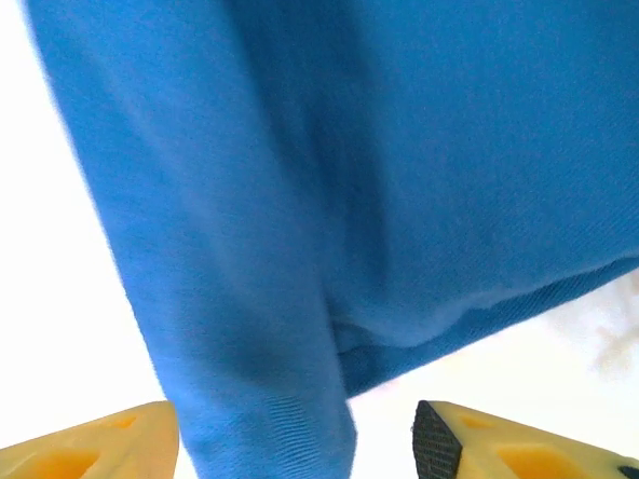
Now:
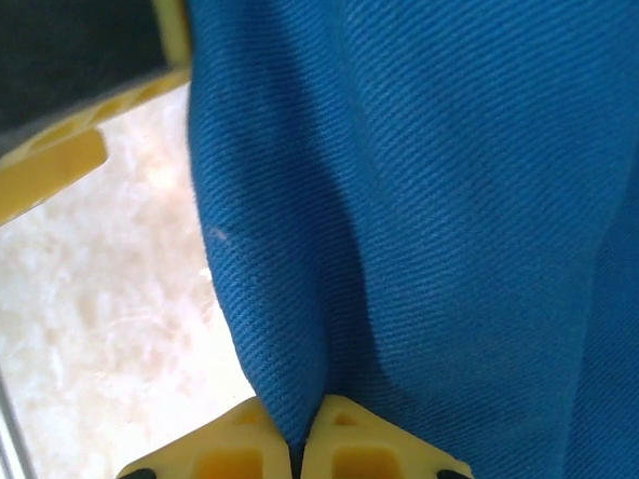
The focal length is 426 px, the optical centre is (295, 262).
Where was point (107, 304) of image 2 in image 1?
out of view
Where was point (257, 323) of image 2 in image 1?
moved
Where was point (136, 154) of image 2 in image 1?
out of view
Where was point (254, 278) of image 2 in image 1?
moved
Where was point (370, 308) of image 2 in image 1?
moved
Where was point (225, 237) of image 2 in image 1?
moved
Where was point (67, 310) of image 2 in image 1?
out of view
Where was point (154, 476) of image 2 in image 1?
on the gripper
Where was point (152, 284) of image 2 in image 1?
out of view
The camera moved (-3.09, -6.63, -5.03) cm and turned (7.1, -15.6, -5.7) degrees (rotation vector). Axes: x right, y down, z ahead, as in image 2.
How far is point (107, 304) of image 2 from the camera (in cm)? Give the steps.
Same point in image 1: out of view, so can't triangulate
Depth by eye ≈ 28.2 cm
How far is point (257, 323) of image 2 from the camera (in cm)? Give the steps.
Same point in image 1: it moved, so can't triangulate
Depth by eye ≈ 7.6 cm
